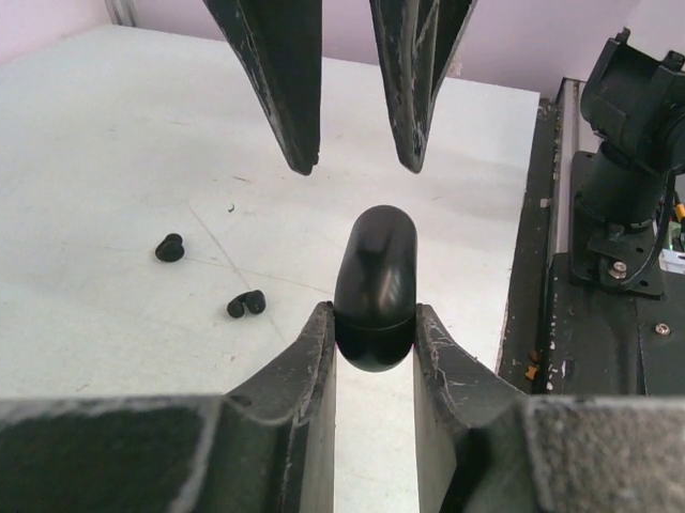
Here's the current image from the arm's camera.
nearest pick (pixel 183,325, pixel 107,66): pixel 183,325
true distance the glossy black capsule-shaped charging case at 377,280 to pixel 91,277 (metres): 0.311
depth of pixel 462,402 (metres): 0.071
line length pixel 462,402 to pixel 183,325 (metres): 0.293
